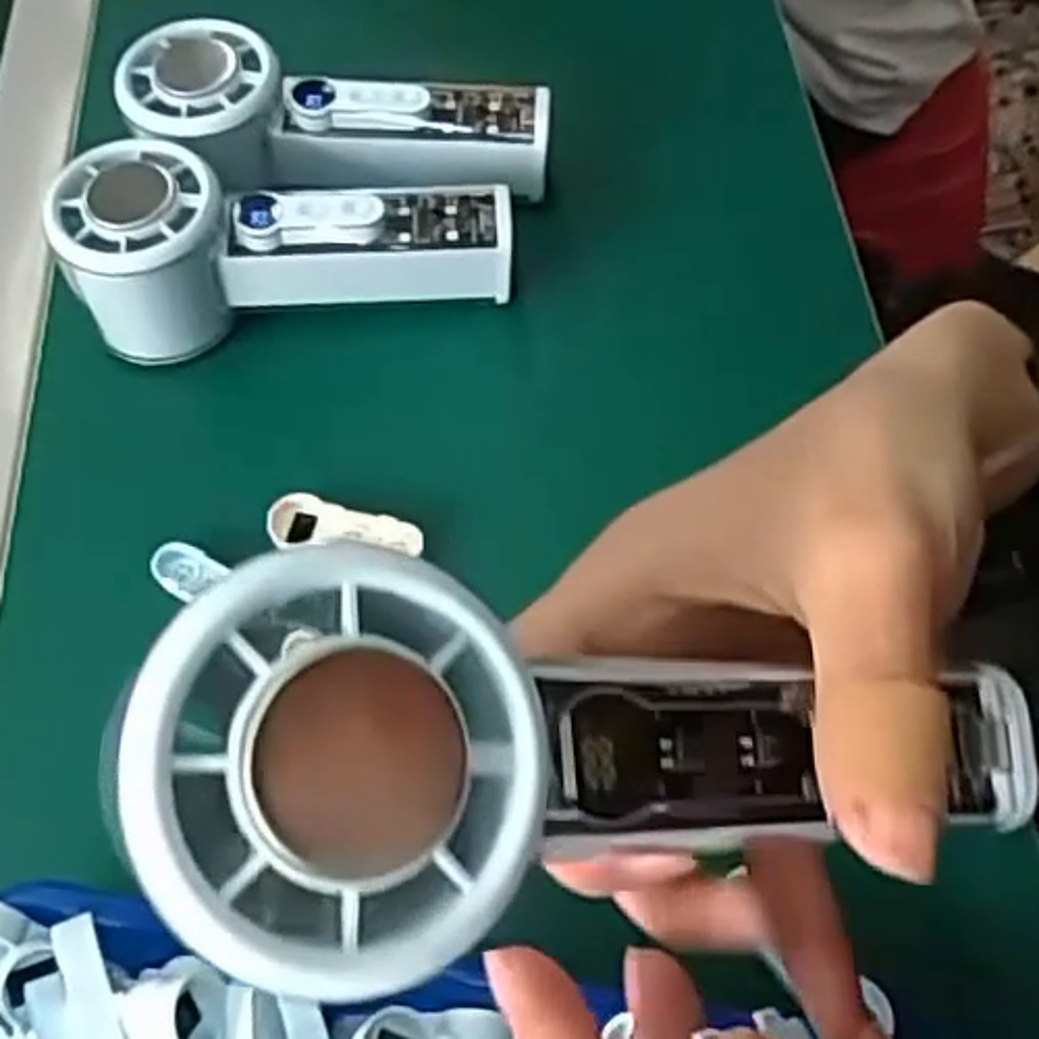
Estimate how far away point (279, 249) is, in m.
0.37
